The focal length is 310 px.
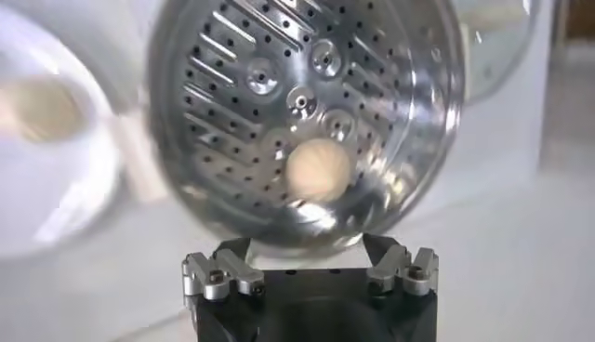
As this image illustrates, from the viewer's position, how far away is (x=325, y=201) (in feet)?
1.080

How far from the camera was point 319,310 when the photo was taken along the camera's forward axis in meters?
0.139

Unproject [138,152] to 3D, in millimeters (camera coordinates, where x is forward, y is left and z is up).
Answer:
(255, 134, 20)

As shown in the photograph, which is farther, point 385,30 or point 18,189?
point 18,189

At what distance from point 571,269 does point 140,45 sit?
67.8 centimetres

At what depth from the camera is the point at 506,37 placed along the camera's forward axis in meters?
0.535

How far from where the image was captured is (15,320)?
18.05 inches

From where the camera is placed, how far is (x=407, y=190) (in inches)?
13.20

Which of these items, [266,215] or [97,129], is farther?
[97,129]

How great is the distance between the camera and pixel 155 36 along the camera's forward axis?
0.237 m

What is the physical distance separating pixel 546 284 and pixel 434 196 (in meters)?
0.245

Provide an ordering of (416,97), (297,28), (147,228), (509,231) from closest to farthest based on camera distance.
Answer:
(297,28) → (416,97) → (147,228) → (509,231)

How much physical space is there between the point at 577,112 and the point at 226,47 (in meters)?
0.909

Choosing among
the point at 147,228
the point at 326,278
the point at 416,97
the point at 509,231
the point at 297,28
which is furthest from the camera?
the point at 509,231

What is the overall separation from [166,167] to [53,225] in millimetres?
292

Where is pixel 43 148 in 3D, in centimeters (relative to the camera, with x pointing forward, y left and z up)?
(39.8, 33.7, 3.7)

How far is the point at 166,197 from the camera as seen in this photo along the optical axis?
269 millimetres

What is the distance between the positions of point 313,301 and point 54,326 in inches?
21.54

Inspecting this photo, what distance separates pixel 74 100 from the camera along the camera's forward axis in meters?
0.387

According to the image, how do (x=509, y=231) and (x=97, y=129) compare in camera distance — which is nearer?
(x=97, y=129)

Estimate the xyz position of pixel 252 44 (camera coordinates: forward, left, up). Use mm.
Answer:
(300, 46, 130)

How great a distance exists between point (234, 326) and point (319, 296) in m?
0.042

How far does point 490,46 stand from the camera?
1.749ft
